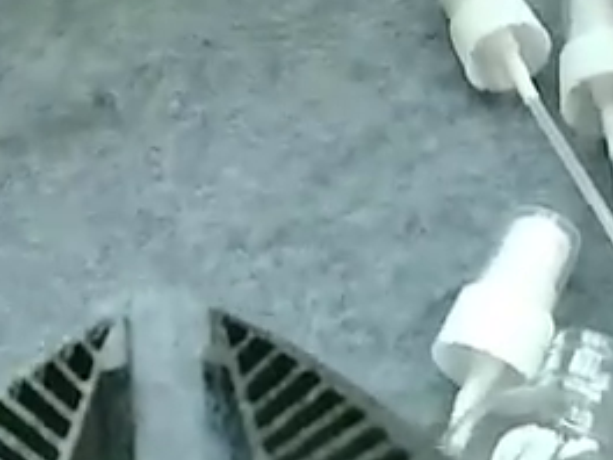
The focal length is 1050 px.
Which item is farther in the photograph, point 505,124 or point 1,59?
point 1,59

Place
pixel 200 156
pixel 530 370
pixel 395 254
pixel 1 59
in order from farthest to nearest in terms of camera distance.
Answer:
pixel 1 59 > pixel 200 156 > pixel 395 254 > pixel 530 370

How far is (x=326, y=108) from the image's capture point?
0.977 feet

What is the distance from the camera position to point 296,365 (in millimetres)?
122

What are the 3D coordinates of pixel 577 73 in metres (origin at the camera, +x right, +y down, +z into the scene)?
(0.066, -0.039, 0.266)

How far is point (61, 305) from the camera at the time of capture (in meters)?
0.278

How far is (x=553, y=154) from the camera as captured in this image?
275 mm

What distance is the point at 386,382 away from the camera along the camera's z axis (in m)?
0.249

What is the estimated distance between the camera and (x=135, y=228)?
0.943 ft

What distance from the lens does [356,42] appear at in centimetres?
30.9

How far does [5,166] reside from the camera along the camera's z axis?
1.017 feet

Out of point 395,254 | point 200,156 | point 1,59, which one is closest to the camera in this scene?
point 395,254

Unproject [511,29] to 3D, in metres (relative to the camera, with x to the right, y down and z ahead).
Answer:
(0.052, -0.052, 0.275)

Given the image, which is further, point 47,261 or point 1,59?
point 1,59

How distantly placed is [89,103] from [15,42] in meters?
0.044

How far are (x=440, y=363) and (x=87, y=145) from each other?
127 mm

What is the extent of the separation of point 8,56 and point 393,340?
0.166m

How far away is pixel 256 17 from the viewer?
1.059 ft

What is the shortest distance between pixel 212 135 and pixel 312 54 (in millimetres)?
39

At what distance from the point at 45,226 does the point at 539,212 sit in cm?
13.4

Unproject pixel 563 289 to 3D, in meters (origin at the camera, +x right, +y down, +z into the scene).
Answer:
(0.058, 0.013, 0.251)

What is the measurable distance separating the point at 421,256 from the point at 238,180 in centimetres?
5.7
